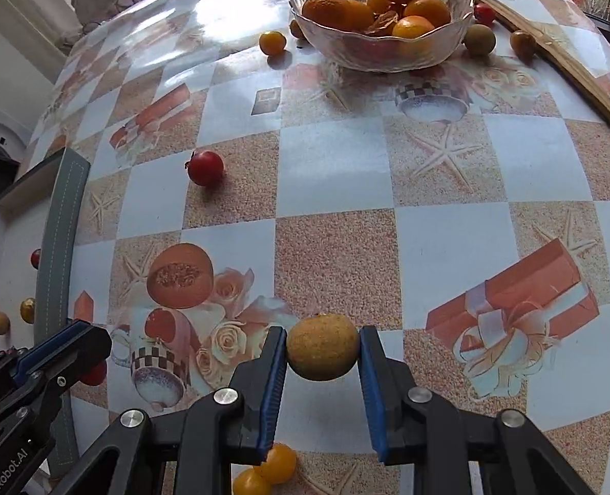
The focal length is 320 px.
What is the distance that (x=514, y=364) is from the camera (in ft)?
0.403

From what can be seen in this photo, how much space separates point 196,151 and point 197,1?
0.282 metres

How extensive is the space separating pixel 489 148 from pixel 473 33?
0.096 metres

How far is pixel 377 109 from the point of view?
183mm

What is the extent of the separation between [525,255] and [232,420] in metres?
0.155

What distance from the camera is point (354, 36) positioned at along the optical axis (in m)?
0.146

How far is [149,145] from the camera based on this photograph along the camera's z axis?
9.04 inches

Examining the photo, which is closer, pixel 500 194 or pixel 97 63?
pixel 500 194

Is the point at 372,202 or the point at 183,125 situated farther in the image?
the point at 183,125

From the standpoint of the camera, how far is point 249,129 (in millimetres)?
204

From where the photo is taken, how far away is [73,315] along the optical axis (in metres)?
0.205

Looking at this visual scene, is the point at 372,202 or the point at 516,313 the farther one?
the point at 372,202

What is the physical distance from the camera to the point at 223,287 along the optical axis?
17.4 centimetres

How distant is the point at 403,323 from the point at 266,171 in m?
0.119

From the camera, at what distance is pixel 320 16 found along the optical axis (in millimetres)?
155

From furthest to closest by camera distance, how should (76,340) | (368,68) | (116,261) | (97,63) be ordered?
(97,63), (116,261), (368,68), (76,340)

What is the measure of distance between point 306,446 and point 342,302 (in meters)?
0.078

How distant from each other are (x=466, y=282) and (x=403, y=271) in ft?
0.108

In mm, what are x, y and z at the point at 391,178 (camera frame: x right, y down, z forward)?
(48, -39, 167)

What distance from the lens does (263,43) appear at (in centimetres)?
21.1

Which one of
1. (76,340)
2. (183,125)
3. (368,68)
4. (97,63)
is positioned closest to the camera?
(76,340)

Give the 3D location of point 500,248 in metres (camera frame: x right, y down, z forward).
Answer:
(0.101, 0.000, 0.141)

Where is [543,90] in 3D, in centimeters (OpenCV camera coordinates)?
(17.0, -11.7, 15.7)
